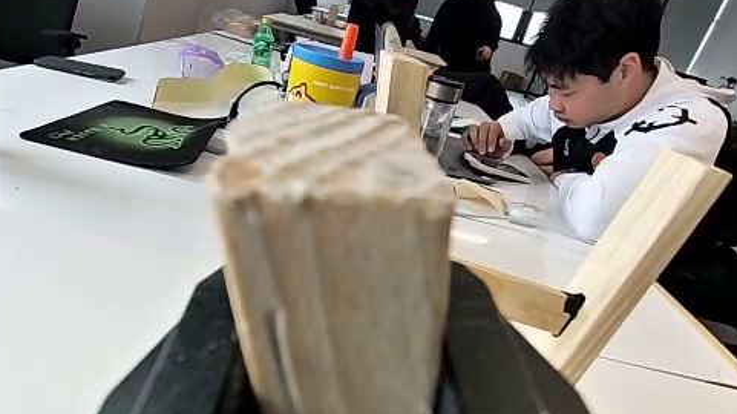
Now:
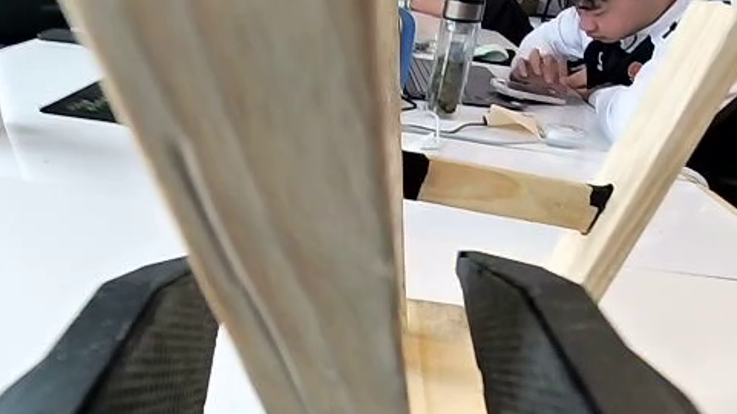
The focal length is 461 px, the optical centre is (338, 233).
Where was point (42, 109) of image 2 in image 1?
[22, 134]
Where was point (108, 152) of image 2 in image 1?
[83, 185]
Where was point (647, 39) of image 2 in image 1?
[610, 133]
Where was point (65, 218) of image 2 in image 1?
[25, 250]
